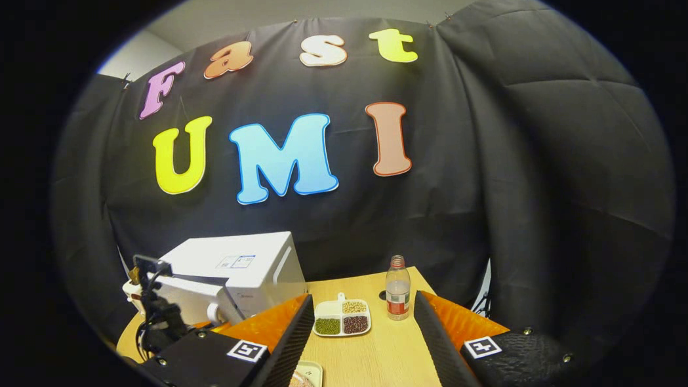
Compared with the point at (306, 328), the red label at pixel (397, 306) is farther from the lens by 27.5 cm.
Comparing how far the point at (465, 81) and the microwave oven at pixel (236, 275) are from the camera, the nearer is the microwave oven at pixel (236, 275).
Out of the point at (460, 223) and the point at (527, 147), the one further from the camera is the point at (460, 223).
Relative to the camera, the point at (526, 193) sits at a depth of 43.9 cm.
The camera sees the point at (469, 258) at a depth of 64.0 cm.
In this image, the depth of the point at (351, 367) is roughly 27.5 cm.
